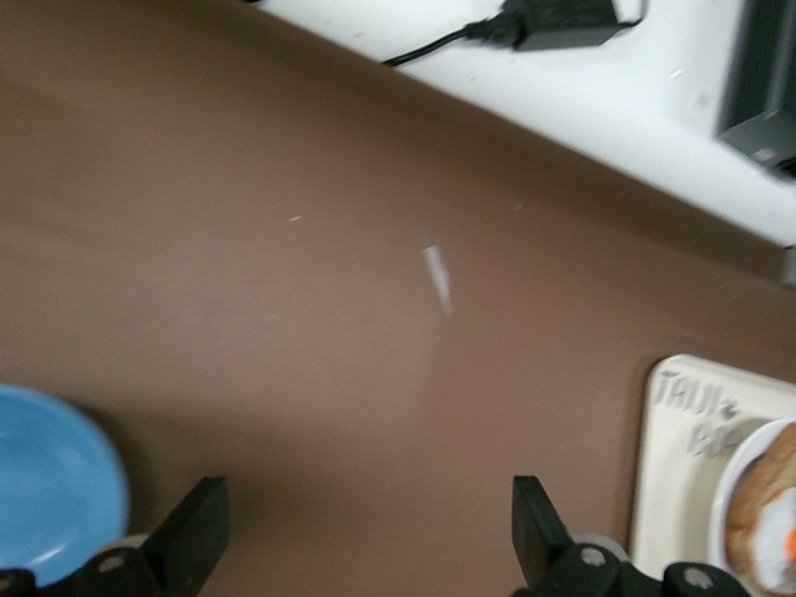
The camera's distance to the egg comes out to 41.2 cm.
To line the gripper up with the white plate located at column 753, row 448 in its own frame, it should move 32.7 cm right and 9.1 cm down.
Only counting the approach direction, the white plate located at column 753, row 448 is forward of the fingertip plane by 26.0 cm.
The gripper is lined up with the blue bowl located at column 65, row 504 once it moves 17.7 cm left and 5.8 cm down.
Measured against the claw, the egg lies right.
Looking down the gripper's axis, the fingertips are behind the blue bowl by 9.7 cm.
